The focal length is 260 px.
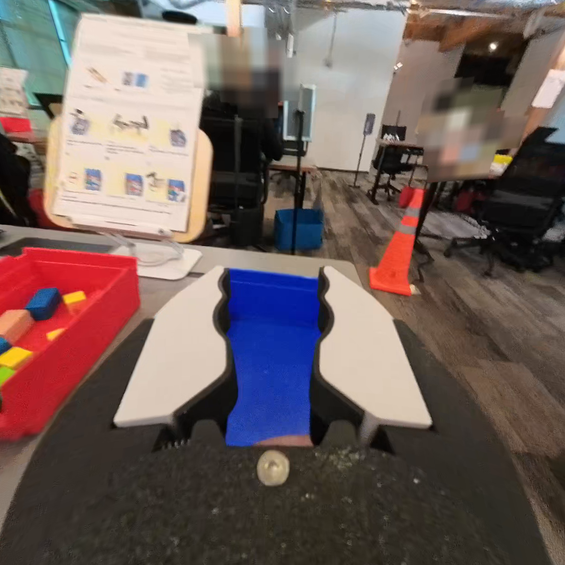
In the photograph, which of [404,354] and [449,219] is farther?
[449,219]

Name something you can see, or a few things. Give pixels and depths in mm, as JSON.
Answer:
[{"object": "instruction board", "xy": [128, 130], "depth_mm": 532}, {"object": "red bin", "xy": [78, 340], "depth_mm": 341}, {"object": "orange cone", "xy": [398, 251], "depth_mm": 1876}, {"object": "blue bin", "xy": [271, 347], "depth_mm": 457}]

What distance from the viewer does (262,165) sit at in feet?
6.313

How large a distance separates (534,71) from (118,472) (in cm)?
739.8

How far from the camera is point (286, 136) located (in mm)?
1681

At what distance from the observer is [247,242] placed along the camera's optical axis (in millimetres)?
1897

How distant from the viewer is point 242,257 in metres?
0.746

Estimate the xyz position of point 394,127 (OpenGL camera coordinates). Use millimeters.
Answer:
(1724, 2389, -4098)

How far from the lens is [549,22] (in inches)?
181.66

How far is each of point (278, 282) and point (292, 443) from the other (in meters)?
0.263

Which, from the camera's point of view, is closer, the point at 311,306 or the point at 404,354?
the point at 404,354

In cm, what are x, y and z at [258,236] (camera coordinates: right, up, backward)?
(-18.2, 34.9, -198.5)

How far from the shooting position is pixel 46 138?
235.6 centimetres

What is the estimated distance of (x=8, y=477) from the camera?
0.262 meters

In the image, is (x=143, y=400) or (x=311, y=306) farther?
(x=311, y=306)

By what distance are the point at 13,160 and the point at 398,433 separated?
191.0cm

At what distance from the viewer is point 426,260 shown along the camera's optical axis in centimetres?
251.3

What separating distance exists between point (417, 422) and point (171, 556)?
5.4 cm
